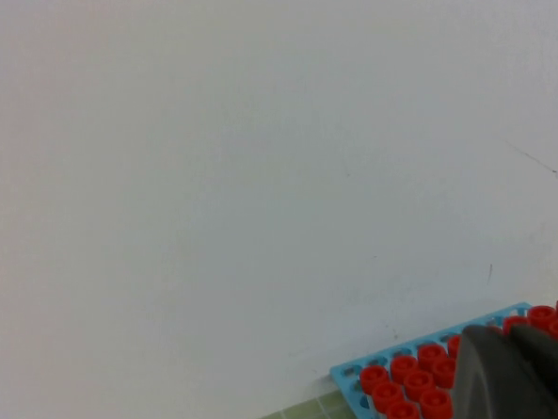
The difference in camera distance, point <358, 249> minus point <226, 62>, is 9.5 centimetres.
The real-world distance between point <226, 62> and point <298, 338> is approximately 34.5 centimetres.
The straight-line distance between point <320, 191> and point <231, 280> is 14.9 centimetres.
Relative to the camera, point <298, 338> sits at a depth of 71.6 centimetres.
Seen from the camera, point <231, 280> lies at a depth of 67.6 centimetres.
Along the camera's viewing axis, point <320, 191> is 66.8 centimetres out.
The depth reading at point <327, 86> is 63.5 centimetres.
